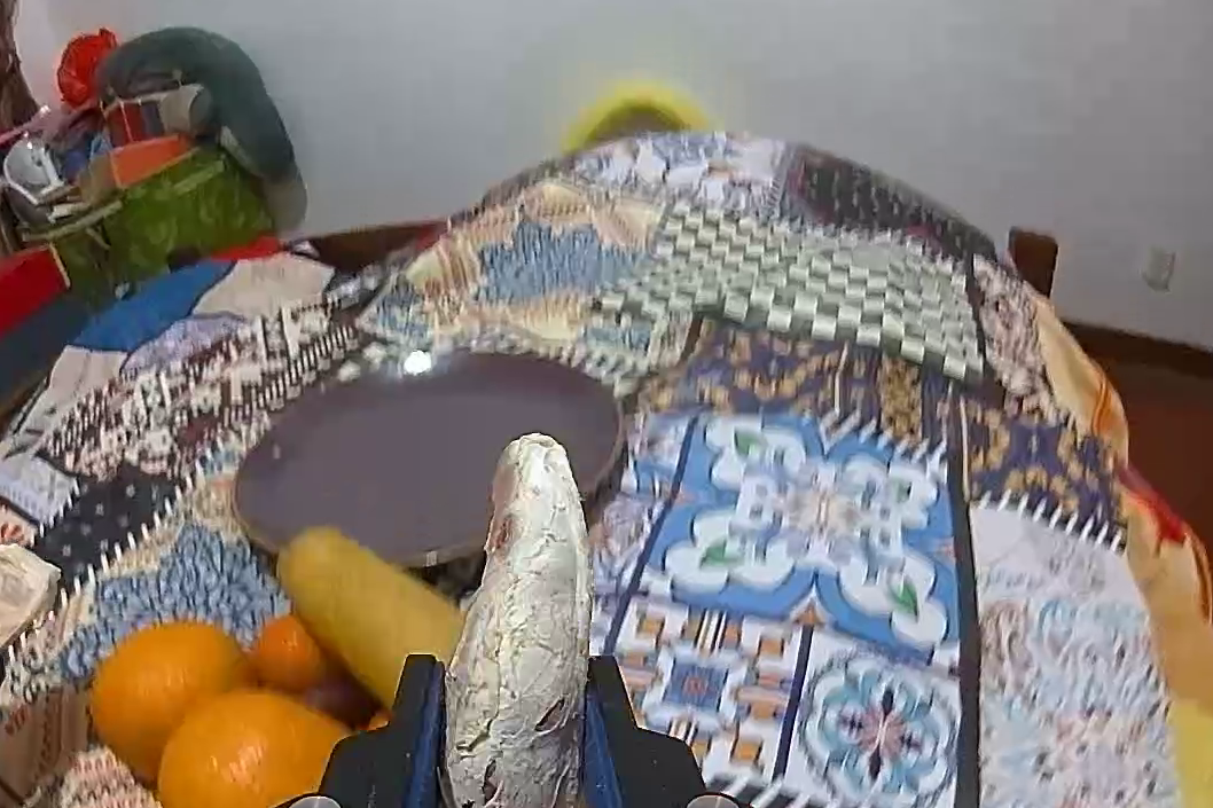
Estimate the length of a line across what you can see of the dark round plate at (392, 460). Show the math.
Physical size: about 19.1 cm
Edge pixels: (242, 522), (611, 395)
Size in pixels = sqrt((611 - 242)^2 + (522 - 395)^2) = 390 px
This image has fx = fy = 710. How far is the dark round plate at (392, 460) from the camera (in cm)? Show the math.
Depth = focal length * physical size / size in pixels = 710 * 19.1 / 390 = 34.8 cm
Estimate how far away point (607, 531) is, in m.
0.294
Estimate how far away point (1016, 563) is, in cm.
24.5
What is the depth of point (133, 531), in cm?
34.5
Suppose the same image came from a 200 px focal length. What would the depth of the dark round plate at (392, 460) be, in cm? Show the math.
Depth = focal length * physical size / size in pixels = 200 * 19.1 / 390 = 9.8 cm
